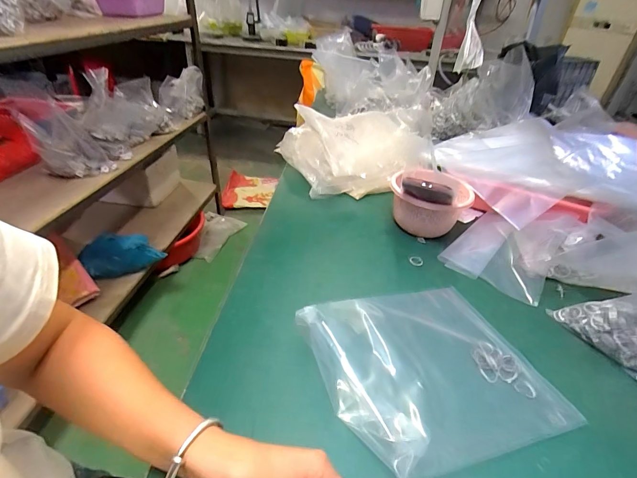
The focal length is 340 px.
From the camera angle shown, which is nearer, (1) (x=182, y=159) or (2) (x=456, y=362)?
(2) (x=456, y=362)

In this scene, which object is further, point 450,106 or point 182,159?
point 182,159

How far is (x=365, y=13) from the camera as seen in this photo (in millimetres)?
2099

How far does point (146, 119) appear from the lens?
1.21m

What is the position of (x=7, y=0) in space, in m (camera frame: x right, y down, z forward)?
(-0.661, -0.507, 0.730)

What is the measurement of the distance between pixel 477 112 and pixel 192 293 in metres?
1.22

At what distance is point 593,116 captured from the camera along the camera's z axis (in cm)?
84.8

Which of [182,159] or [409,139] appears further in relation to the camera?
[182,159]

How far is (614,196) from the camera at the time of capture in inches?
23.08

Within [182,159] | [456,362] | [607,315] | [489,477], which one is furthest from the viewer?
[182,159]

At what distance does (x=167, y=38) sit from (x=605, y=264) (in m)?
2.74

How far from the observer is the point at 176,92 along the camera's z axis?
4.796ft

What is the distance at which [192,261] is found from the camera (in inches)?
62.68

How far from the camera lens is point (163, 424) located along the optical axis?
262mm

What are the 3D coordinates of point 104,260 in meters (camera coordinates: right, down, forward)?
(-0.728, 0.074, 1.170)

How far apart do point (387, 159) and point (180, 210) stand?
116.7 cm

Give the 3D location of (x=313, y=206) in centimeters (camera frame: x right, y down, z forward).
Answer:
(-0.9, -6.8, 71.5)

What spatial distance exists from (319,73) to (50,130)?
1.04 meters

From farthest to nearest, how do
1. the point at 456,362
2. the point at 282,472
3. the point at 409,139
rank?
the point at 409,139, the point at 456,362, the point at 282,472

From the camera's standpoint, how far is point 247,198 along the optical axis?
6.827 feet

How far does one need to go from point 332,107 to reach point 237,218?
897 mm

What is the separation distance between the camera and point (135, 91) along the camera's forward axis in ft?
4.11

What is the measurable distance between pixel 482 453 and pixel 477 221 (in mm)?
468
